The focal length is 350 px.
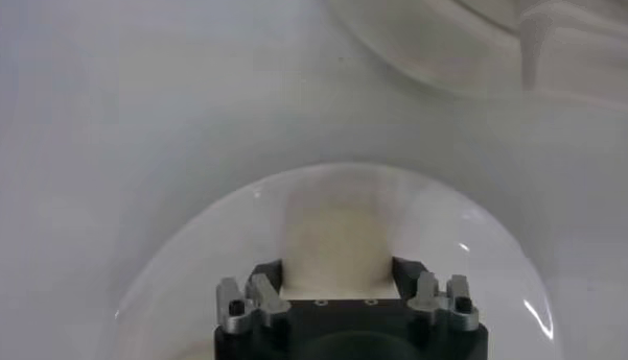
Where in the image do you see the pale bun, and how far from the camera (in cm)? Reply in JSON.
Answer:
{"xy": [339, 241], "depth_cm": 22.8}

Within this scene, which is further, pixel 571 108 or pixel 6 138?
pixel 571 108

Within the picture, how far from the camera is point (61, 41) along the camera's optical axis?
0.223 metres

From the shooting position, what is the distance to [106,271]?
0.737 feet

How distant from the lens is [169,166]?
23.0cm

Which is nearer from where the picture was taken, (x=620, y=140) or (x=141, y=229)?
(x=141, y=229)

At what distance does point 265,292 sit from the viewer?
0.556ft

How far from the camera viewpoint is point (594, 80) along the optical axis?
0.873 ft

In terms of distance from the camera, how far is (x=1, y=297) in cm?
21.8

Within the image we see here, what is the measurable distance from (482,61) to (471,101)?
30mm

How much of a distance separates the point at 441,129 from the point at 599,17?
6.20 inches

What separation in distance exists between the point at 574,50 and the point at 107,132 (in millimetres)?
345

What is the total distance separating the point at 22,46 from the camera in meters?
0.221

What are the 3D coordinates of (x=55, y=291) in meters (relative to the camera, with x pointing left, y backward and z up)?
(0.166, -0.221, -0.072)

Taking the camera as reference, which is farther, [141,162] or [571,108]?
[571,108]

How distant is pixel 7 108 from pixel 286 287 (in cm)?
20.8

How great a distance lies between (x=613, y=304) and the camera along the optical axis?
26.7 cm

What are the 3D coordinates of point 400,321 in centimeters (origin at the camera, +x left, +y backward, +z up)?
(-3.8, -14.7, -6.2)
